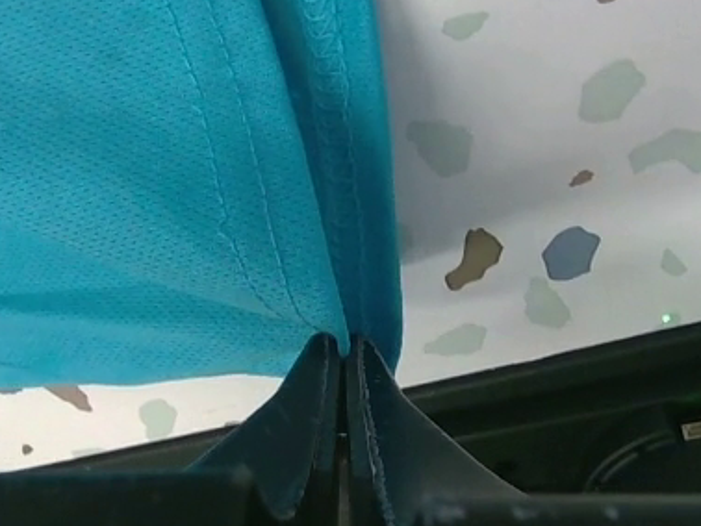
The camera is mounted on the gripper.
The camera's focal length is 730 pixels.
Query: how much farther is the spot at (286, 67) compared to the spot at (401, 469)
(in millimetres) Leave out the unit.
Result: 67
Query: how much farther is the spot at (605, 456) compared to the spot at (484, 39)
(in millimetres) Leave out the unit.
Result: 45
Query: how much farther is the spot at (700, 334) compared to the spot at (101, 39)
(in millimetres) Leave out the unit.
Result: 29
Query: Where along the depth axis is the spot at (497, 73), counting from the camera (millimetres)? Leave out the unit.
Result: 143
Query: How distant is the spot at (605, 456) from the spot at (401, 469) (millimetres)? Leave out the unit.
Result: 124
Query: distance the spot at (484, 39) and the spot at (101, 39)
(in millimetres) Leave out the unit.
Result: 77
